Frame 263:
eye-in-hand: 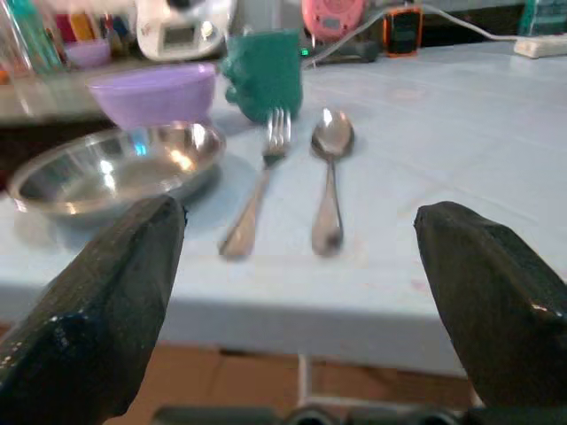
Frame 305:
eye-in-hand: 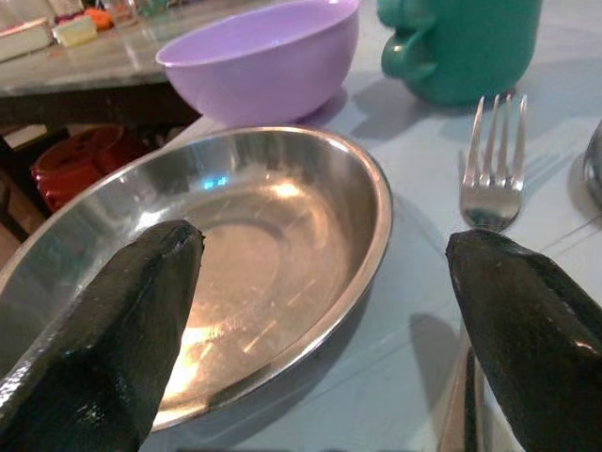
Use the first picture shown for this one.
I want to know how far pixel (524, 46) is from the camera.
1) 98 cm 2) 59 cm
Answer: 2
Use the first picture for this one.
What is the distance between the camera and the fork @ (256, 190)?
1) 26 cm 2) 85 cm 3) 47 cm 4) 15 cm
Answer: 1
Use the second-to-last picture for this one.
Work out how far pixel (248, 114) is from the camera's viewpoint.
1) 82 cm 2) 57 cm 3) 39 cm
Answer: 3
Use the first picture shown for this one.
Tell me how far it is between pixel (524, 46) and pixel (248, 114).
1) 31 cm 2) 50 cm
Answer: 2
